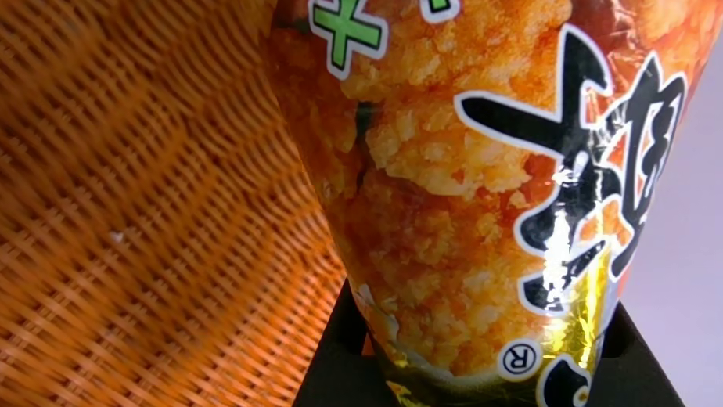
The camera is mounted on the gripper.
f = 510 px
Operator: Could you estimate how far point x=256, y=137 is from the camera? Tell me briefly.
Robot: Looks like 22.9 cm.
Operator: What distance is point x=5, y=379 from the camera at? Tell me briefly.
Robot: Somewhere near 17.3 cm.
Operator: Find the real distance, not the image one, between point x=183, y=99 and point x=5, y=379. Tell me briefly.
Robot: Roughly 11.5 cm in a straight line.
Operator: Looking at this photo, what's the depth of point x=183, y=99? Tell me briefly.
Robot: The depth is 21.6 cm.
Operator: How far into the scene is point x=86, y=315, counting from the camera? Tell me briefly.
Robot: About 19.3 cm.
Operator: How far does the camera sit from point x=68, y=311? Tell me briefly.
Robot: Estimated at 18.8 cm.
